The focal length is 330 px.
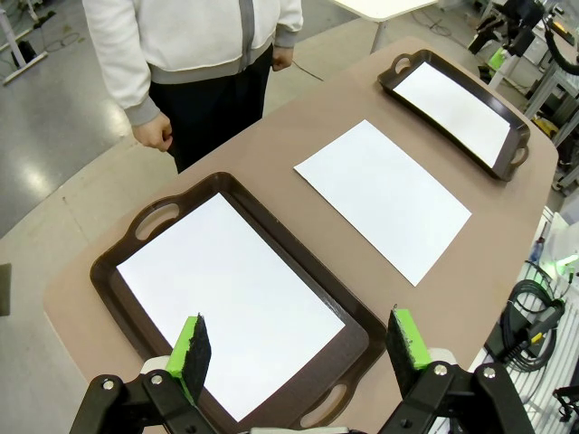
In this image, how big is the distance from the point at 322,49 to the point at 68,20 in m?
2.62

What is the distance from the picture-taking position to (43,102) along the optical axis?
1.77m

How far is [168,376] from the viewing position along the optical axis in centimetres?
9.2

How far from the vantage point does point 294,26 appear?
2.385 feet

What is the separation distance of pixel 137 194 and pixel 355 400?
1.45m

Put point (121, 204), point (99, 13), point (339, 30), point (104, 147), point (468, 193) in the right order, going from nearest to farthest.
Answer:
point (99, 13), point (468, 193), point (121, 204), point (104, 147), point (339, 30)

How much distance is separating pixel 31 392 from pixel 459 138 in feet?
6.29

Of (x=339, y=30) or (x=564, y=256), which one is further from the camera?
(x=339, y=30)

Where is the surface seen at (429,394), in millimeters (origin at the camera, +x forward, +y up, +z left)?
(80, -51, -41)

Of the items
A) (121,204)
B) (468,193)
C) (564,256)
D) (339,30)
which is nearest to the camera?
(468,193)

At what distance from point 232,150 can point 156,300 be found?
0.30m

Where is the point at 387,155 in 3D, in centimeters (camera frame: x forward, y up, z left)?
(62.5, 13.2, -19.7)

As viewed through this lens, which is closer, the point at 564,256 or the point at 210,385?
the point at 210,385

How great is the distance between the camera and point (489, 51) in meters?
2.51

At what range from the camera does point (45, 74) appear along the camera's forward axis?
1.91 meters

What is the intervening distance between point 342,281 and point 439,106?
1.695 feet

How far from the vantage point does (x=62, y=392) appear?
1.06 metres

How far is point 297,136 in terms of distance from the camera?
0.62m

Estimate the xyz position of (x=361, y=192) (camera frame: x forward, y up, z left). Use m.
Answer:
(0.579, 0.052, -0.131)

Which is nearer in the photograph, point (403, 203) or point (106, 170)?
point (403, 203)

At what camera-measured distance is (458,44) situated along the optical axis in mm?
2452

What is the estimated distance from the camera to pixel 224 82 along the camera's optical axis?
0.69 meters

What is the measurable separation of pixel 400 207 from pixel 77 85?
2349 millimetres
